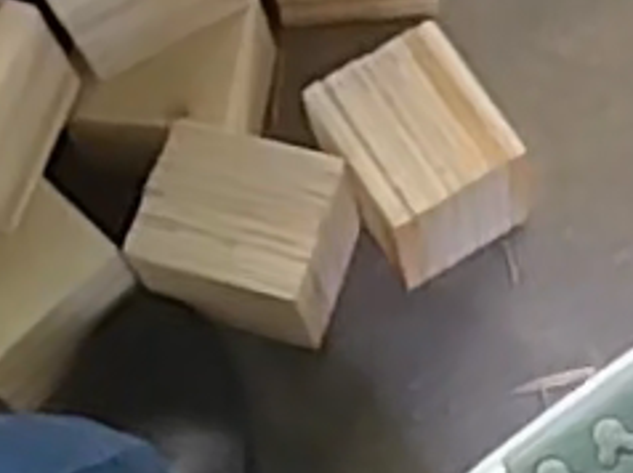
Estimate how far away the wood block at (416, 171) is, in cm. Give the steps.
Edge pixels: (367, 53), (485, 247)
True size ≈ 12.5 cm
Size in pixels = √((485 - 367)² + (247 - 53)²) = 227 px
Focal length ≈ 1510 px
Depth = focal length × true size / size in pixels = 1510 × 12.5 / 227 = 83.1 cm
